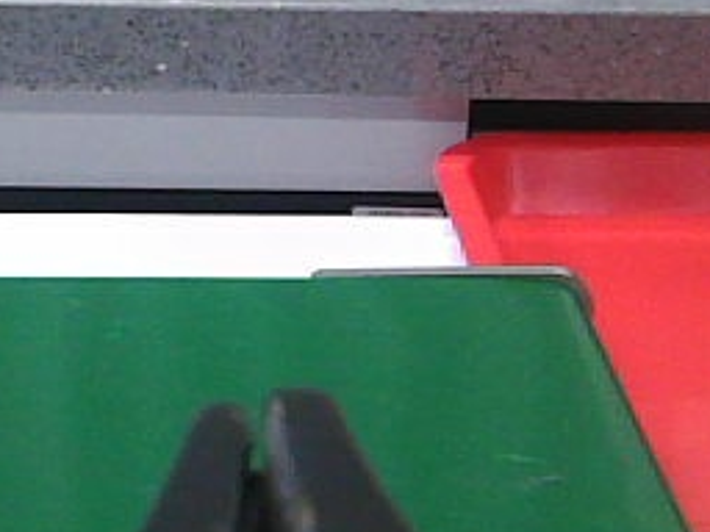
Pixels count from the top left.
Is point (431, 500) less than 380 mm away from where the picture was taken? Yes.
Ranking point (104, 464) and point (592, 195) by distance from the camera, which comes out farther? point (592, 195)
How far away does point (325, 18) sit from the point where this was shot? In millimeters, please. 500
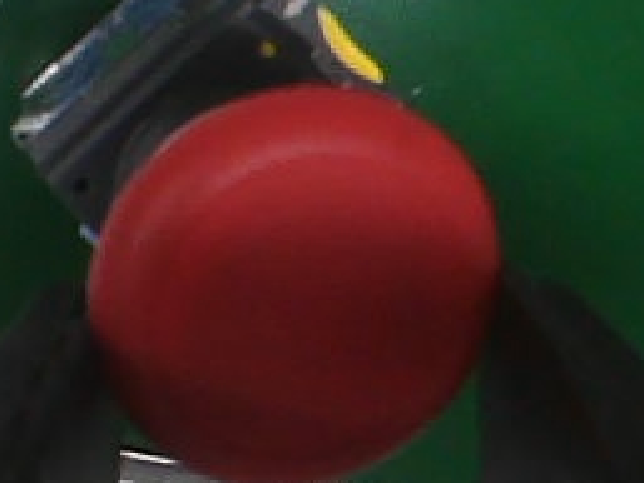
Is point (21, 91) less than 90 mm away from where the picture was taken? No.
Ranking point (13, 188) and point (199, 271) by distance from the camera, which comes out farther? point (13, 188)
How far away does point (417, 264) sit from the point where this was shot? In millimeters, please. 115
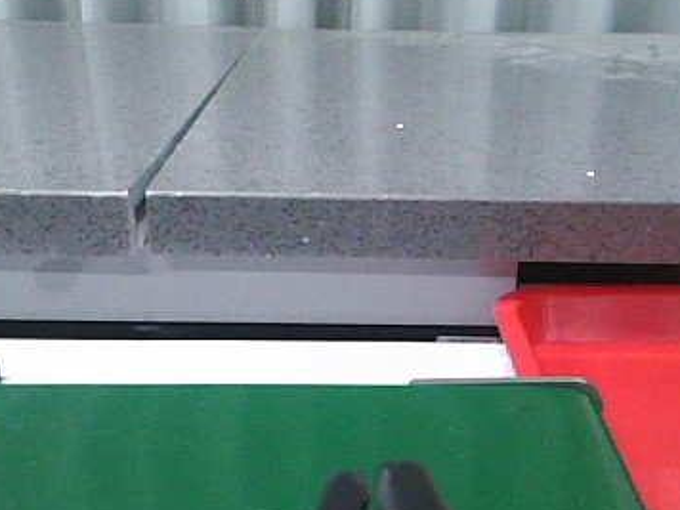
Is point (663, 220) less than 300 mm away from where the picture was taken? No.
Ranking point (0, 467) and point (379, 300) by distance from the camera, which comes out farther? point (379, 300)
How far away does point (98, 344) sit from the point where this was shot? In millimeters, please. 542
